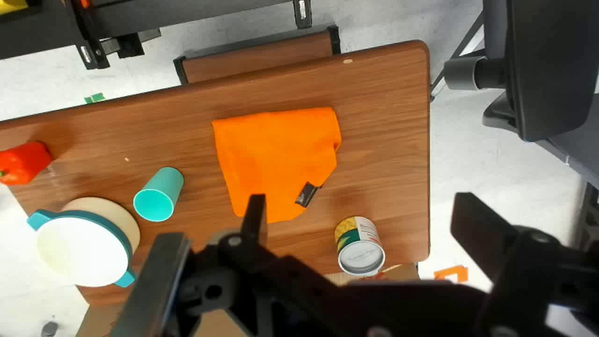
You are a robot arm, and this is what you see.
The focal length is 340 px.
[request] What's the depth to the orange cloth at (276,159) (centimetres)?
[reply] roughly 46.1 cm
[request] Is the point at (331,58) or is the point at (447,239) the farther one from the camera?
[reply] the point at (447,239)
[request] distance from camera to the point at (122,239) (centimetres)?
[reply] roughly 46.6 cm
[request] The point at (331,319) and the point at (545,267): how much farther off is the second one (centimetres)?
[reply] roughly 2.0 cm
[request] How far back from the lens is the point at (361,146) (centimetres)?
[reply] roughly 46.8 cm
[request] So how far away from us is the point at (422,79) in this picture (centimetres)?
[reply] roughly 42.4 cm
